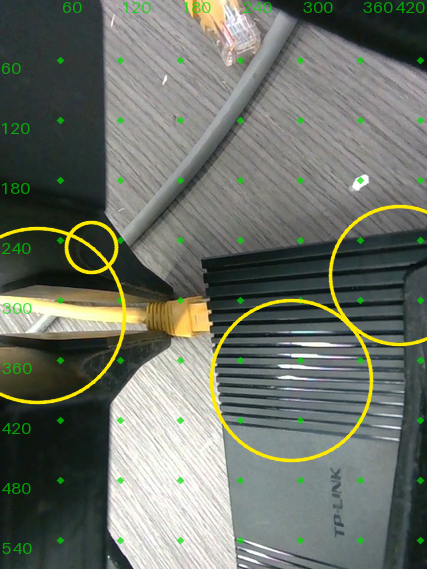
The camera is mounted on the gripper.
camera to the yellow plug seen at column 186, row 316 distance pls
Roughly 13.3 centimetres.

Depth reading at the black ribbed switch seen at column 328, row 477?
I'd estimate 9.7 centimetres.

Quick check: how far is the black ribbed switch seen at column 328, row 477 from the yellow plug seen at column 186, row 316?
Around 6.7 centimetres.

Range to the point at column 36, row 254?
5.6 centimetres or so.

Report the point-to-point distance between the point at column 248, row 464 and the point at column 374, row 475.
It's about 3.6 centimetres.

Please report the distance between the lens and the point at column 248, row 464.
Its depth is about 11.1 centimetres.

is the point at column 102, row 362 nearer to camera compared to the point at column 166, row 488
yes

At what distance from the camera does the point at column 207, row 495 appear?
The camera is 15.0 centimetres from the point at column 207, row 495.

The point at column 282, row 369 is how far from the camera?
Depth: 10.3 centimetres.

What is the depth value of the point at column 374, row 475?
The point at column 374, row 475 sits about 9.1 centimetres away.

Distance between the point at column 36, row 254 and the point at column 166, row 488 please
It's about 14.0 centimetres.

